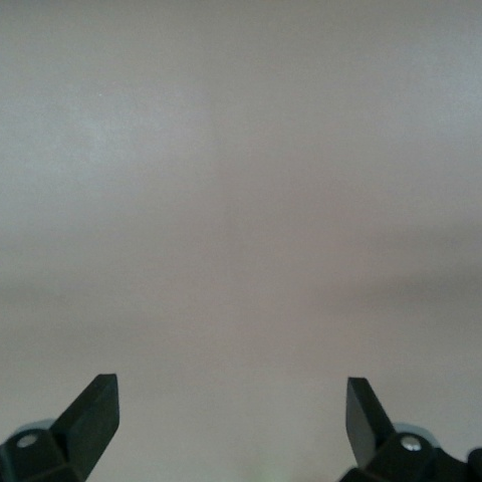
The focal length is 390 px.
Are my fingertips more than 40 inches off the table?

no

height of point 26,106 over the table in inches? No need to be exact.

0

